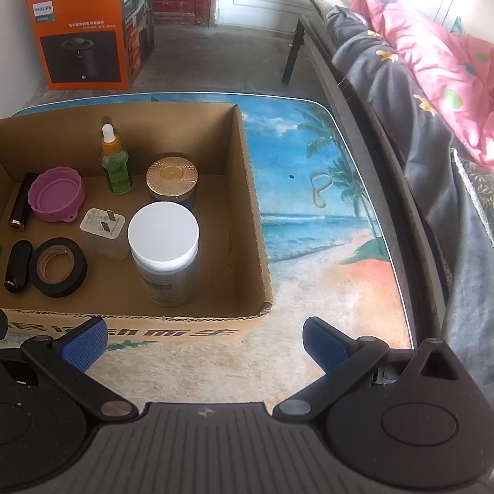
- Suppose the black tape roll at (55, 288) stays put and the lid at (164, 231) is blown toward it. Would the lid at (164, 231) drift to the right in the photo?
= no
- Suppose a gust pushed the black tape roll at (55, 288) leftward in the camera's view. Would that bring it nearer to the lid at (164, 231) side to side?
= no
